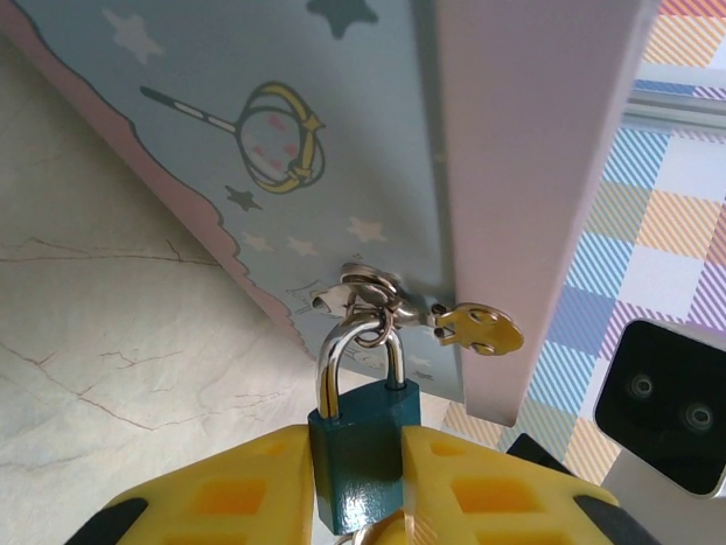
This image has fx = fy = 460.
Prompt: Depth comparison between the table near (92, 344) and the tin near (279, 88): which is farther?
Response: The table sits farther back.

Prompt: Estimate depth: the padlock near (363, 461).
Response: The camera is 8.8 cm from the padlock near (363, 461).

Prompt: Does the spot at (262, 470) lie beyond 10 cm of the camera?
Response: No

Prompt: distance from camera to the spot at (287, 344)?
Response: Roughly 18.4 cm from the viewpoint.

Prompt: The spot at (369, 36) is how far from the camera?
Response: Depth: 4.6 cm.

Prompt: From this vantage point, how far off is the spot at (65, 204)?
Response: Roughly 8.9 cm.

